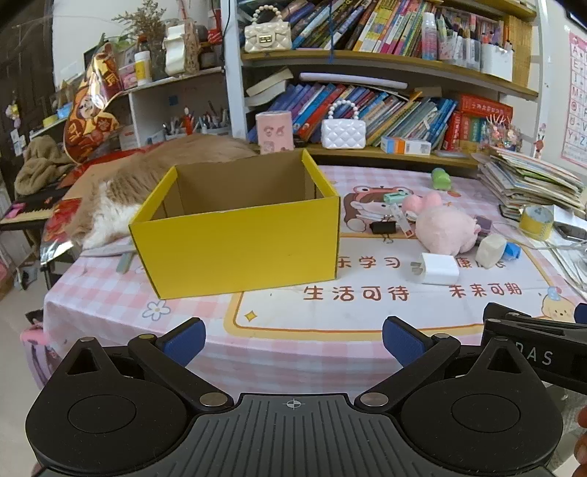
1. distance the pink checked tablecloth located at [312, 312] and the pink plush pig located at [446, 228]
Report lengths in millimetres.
approx. 220 mm
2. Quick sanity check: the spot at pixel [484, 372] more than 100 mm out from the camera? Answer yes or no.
no
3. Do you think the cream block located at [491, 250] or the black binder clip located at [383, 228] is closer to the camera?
the cream block
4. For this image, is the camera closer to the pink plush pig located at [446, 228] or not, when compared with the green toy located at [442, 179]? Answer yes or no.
yes
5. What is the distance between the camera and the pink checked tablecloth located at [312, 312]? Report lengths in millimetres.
approx. 311 mm
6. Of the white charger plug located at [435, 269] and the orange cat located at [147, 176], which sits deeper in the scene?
the orange cat
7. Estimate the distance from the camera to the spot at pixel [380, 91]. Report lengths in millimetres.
approx. 667 mm
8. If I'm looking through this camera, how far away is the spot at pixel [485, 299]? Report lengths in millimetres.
approx. 304 mm
